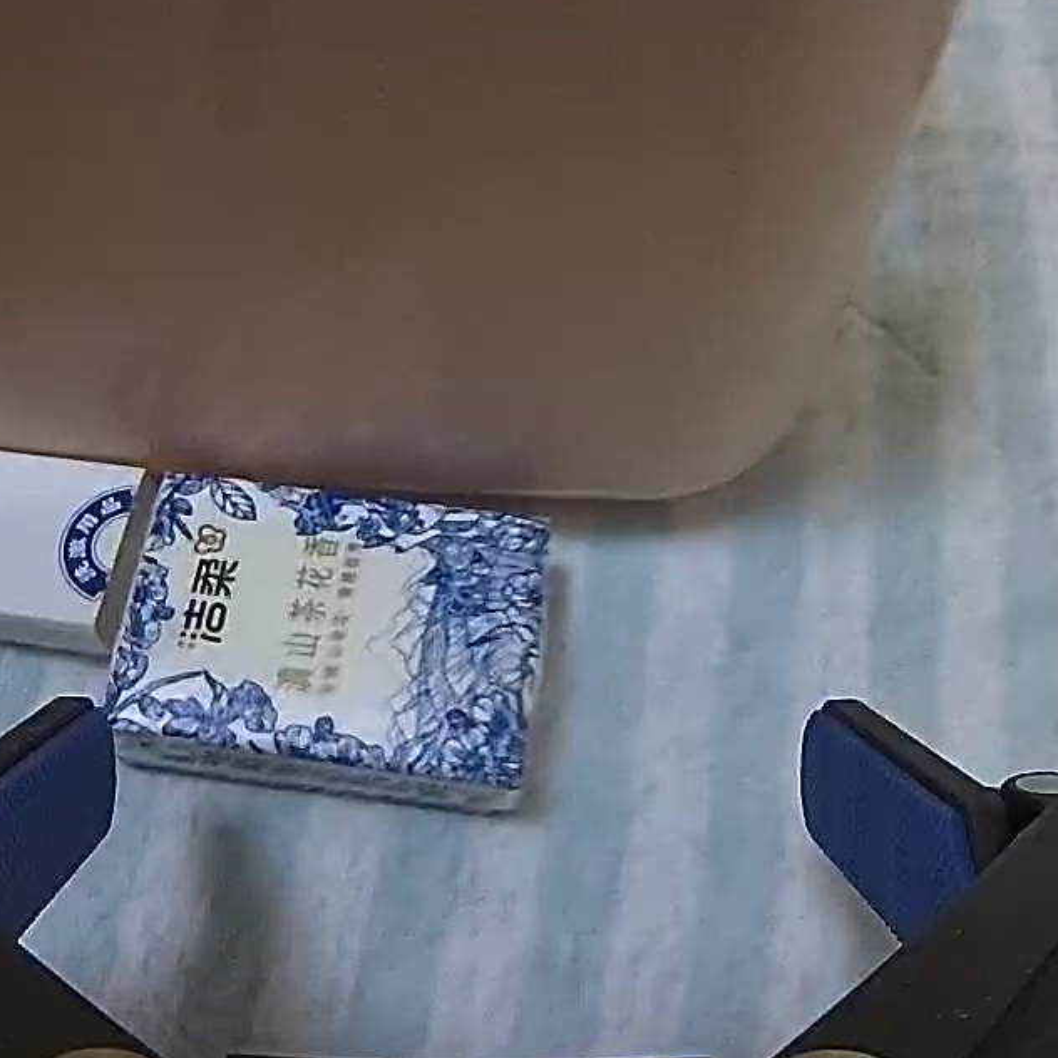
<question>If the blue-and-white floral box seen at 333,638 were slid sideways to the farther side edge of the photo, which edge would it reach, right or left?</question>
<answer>right</answer>
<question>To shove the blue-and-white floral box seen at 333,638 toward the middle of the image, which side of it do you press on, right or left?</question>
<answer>left</answer>
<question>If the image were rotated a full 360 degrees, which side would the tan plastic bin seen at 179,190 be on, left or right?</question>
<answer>left</answer>
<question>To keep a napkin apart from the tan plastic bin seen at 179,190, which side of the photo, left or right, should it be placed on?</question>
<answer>right</answer>
